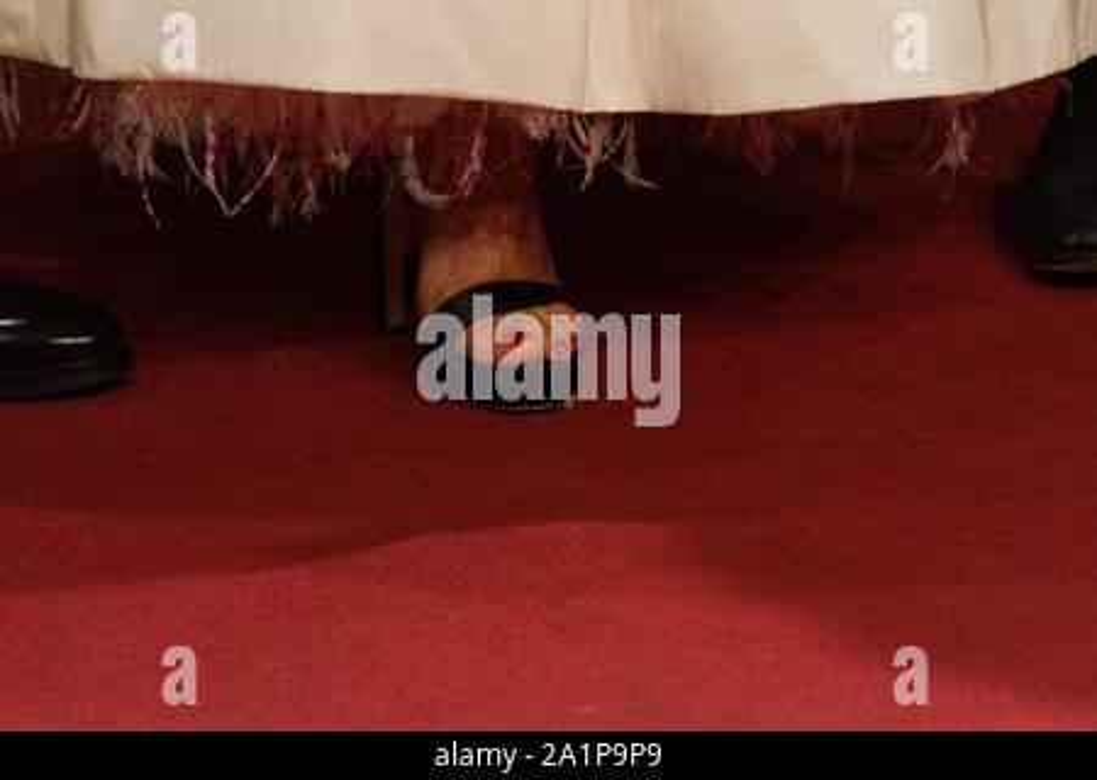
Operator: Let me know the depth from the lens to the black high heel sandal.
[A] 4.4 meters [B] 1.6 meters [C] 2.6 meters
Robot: [B] 1.6 meters
